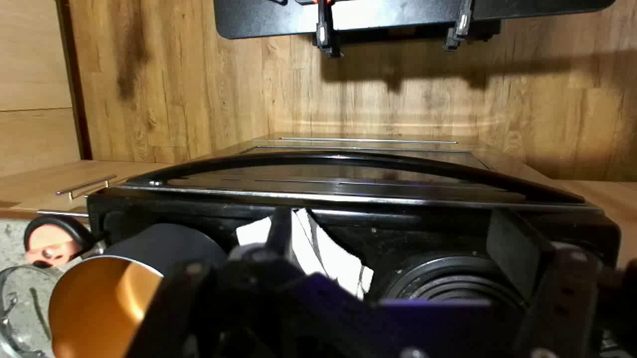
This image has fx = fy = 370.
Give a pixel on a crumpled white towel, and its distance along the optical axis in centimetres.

(336, 256), 49.4cm

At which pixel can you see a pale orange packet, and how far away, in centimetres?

This image doesn't seem to have a pale orange packet in it.

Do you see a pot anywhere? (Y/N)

Y.

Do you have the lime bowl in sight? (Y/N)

N.

